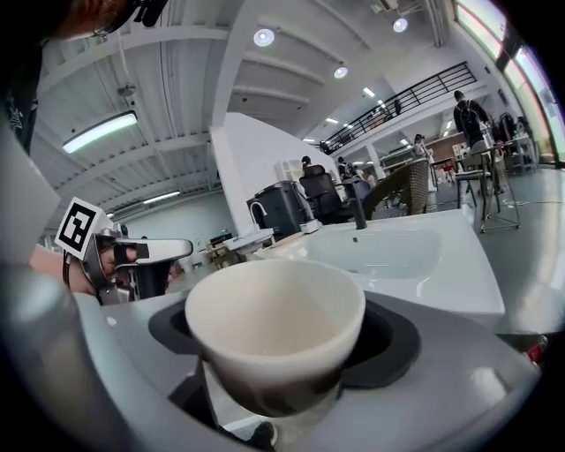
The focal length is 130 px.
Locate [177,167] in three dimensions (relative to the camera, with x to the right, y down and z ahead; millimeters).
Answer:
(-2610, -1449, 2849)

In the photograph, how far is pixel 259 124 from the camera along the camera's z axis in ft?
10.47

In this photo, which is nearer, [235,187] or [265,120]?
[235,187]

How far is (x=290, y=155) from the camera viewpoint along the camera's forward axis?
11.624 ft

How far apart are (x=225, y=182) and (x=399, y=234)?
2.00m

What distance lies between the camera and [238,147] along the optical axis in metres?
2.79

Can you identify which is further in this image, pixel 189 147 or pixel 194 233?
pixel 194 233

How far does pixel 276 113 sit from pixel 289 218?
6.78 metres

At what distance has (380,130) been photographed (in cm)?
379.1

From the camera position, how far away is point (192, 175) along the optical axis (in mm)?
3466

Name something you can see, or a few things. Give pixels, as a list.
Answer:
- white sink (379,252)
- cream-white cup (274,328)

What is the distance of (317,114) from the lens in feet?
18.53

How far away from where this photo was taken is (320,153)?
4186mm

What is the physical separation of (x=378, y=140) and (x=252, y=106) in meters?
5.54

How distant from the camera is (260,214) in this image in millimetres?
2185

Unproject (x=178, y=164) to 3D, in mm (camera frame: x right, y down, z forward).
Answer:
(-2519, -1477, 2767)

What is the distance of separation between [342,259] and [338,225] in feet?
0.64

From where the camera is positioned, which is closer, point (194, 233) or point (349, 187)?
point (349, 187)
